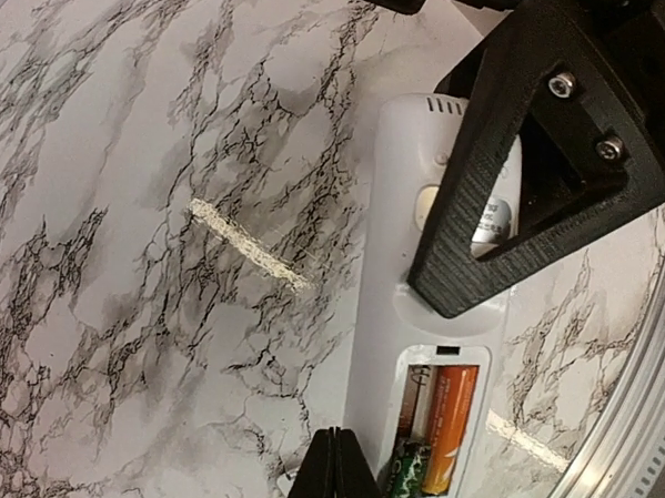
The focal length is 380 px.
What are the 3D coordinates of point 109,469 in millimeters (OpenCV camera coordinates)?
(-154, 152, 196)

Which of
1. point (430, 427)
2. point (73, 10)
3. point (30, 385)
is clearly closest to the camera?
point (430, 427)

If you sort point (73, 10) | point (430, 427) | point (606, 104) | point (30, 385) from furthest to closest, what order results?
point (73, 10), point (30, 385), point (430, 427), point (606, 104)

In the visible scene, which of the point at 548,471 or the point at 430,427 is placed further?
the point at 548,471

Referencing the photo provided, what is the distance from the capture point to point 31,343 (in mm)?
204

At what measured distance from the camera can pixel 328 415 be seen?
21.1 cm

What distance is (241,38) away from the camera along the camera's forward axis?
0.797 ft

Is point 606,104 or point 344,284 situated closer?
point 606,104

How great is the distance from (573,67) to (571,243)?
0.045 metres

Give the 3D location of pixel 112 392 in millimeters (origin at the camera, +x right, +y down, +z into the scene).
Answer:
(-144, 94, 204)

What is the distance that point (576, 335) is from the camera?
0.226 metres

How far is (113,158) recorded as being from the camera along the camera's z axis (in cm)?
22.5

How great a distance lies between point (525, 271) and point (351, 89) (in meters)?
0.197

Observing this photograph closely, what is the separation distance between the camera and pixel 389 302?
93 mm

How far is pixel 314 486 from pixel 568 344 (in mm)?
236

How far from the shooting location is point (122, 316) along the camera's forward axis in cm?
21.2

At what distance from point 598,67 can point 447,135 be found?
4.5 centimetres

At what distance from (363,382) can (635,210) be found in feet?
0.288

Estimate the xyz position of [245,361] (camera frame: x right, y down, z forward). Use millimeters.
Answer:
(-52, 67, 213)

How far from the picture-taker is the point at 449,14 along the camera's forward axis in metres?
0.257

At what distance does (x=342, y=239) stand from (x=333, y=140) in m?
0.065

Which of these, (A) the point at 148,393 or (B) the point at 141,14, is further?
(B) the point at 141,14

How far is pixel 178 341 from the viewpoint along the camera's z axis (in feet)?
0.696
